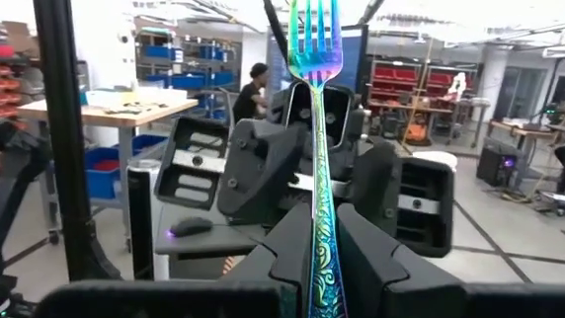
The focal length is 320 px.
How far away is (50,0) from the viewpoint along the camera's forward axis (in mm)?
422

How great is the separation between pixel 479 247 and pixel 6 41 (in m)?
4.83

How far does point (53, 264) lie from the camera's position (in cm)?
206.1

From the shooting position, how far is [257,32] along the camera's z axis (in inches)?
215.66

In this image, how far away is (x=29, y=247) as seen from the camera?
222.0 cm

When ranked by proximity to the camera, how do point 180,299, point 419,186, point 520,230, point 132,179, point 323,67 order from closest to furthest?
point 180,299 → point 323,67 → point 419,186 → point 132,179 → point 520,230

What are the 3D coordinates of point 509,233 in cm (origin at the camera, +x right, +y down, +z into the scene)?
(226.0, 74.3, 309.0)

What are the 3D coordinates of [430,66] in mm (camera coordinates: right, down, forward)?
(2464, -1540, 5272)

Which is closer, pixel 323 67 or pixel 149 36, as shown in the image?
pixel 323 67

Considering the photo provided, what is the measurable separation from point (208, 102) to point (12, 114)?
2.65m

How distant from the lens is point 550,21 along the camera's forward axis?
14.326 feet

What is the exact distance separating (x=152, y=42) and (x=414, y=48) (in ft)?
13.88

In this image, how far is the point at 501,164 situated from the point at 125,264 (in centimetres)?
454.7

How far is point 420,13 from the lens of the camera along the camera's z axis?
16.455 feet

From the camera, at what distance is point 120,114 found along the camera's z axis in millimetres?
2116

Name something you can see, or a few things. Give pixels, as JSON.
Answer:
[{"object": "iridescent blue fork", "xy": [314, 102]}]

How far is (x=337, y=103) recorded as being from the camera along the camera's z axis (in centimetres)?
23.7

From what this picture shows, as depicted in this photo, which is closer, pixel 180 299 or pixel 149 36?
pixel 180 299
